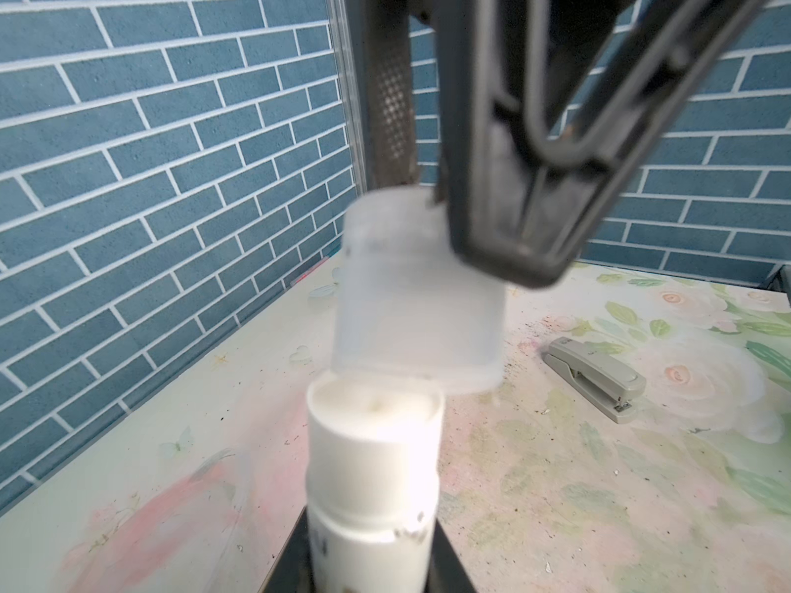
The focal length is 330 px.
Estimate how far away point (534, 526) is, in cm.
29.6
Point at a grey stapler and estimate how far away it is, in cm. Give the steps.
Position in the image: (609, 384)
Endpoints: (582, 394), (609, 355)
Apparent size = √((609 − 582)² + (394 − 355)²) = 47 px
True size ≈ 5.1 cm
Distance from the camera = focal length × true size / apparent size = 330 × 5.1 / 47 = 35.8 cm
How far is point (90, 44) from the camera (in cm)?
38.1
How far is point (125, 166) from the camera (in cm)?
43.4
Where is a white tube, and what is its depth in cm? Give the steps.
Position in the image: (359, 550)
Endpoints: (306, 482), (438, 483)
Apparent size = √((438 − 306)² + (483 − 482)²) = 132 px
True size ≈ 2.2 cm
Distance from the camera = focal length × true size / apparent size = 330 × 2.2 / 132 = 5.5 cm
